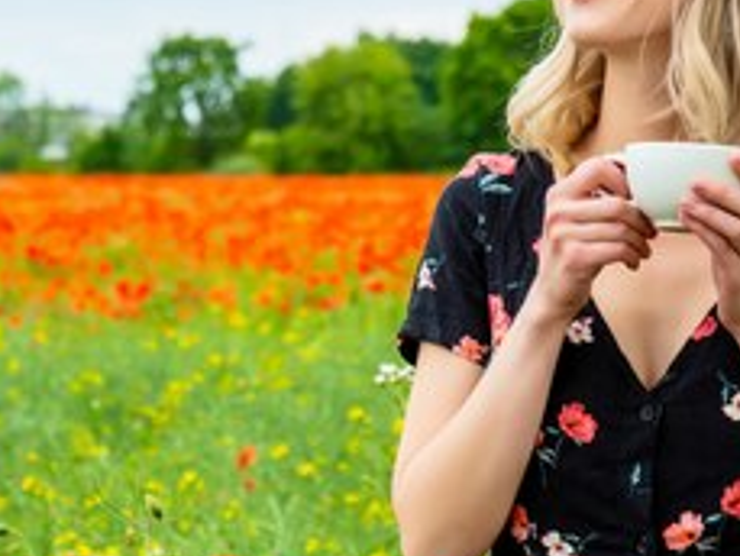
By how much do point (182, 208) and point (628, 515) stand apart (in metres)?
12.3

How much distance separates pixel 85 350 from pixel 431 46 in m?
35.7

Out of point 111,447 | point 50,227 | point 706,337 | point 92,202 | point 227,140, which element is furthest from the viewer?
point 227,140

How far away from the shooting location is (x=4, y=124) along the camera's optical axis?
4358 centimetres

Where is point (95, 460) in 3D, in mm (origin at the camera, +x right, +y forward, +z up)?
(-934, 6493, -621)

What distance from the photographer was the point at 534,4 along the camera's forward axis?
78.5ft

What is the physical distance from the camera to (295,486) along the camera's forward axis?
6.30 metres

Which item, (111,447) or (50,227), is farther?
(50,227)

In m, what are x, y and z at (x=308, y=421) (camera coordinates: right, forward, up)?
(-0.23, 7.21, -0.54)

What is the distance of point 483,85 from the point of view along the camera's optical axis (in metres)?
35.9

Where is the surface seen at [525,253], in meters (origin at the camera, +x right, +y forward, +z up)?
(0.17, 2.14, 0.03)

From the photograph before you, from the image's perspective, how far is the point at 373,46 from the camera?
3961 centimetres

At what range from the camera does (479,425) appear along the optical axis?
196 cm

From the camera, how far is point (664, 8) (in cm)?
206

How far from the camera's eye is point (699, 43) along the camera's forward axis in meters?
2.01

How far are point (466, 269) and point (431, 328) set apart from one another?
0.08 m

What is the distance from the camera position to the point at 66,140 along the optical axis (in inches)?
1497

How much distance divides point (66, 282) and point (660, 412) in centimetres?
985

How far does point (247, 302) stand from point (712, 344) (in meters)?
8.77

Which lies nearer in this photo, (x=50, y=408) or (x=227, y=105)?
(x=50, y=408)

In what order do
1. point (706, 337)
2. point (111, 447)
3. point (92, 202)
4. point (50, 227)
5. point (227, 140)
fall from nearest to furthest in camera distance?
point (706, 337)
point (111, 447)
point (50, 227)
point (92, 202)
point (227, 140)

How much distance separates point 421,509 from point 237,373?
639 cm

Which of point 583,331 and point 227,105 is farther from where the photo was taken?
point 227,105
